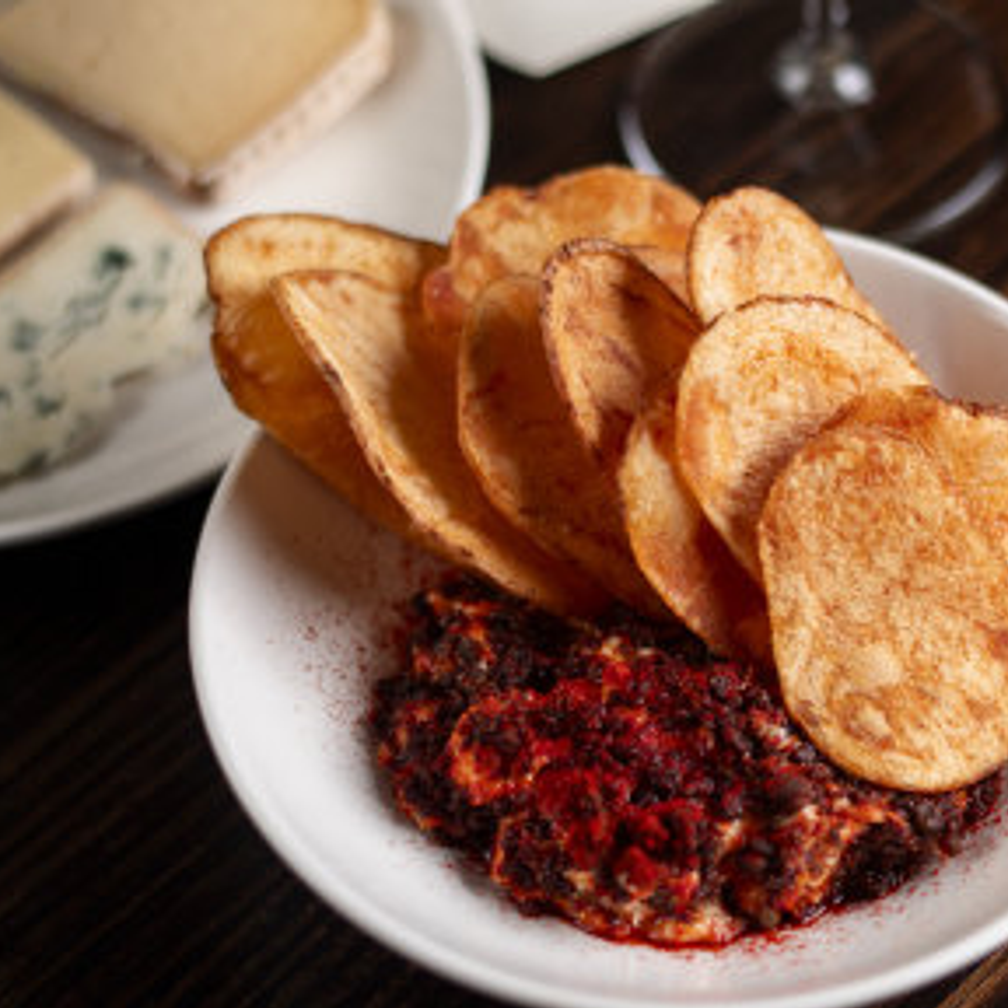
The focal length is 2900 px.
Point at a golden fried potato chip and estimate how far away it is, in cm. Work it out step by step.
Position in the image: (894, 614)
Edge pixels: (820, 432), (964, 782)
Size in the image = sqrt((964 - 820)**2 + (782 - 432)**2) = 378 px
True size ~ 6.3 cm
Distance = focal length * true size / size in the image = 2900 * 6.3 / 378 = 48.3 cm
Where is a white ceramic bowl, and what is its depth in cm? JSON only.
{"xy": [463, 929], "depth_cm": 46.4}
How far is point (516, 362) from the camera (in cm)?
49.3
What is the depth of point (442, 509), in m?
0.492
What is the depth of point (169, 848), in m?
0.539
